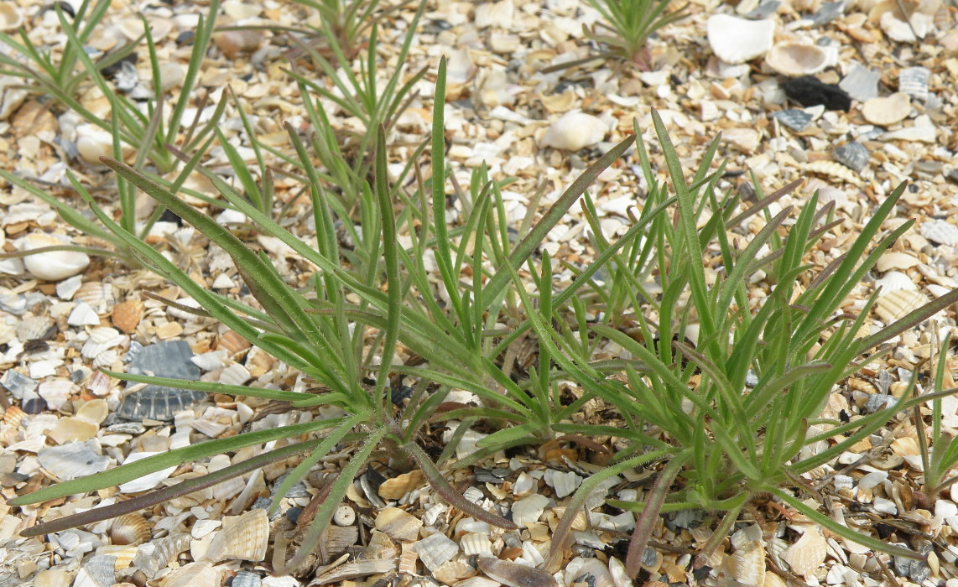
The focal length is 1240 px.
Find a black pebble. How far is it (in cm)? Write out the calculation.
Location: (817, 93)
Opposite edges: (781, 85), (851, 102)
Size in the image = √((851 − 781)² + (102 − 85)²) = 72 px
Actual size ≈ 3.0 cm
Distance from the camera = focal length × actual size / size in the image = 1240 × 3.0 / 72 = 51.7 cm
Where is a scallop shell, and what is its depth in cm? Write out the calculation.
Location: (797, 59)
Opposite edges: (766, 58), (828, 59)
Size in the image = √((828 − 766)² + (59 − 58)²) = 62 px
Actual size ≈ 2.7 cm
Distance from the camera = focal length × actual size / size in the image = 1240 × 2.7 / 62 = 54.0 cm
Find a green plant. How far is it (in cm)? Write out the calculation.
Location: (349, 329)
Opposite edges: (28, 531), (627, 148)
Size in the image = √((627 − 28)² + (531 − 148)²) = 711 px
Actual size ≈ 21.4 cm
Distance from the camera = focal length × actual size / size in the image = 1240 × 21.4 / 711 = 37.3 cm
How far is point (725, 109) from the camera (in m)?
0.52
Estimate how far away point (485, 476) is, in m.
0.39
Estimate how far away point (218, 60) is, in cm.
56.6
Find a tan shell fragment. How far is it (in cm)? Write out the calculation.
Location: (242, 538)
Opposite edges: (208, 558), (268, 521)
Size in the image = √((268 − 208)² + (558 − 521)²) = 70 px
Actual size ≈ 2.1 cm
Distance from the camera = focal length × actual size / size in the image = 1240 × 2.1 / 70 = 37.2 cm
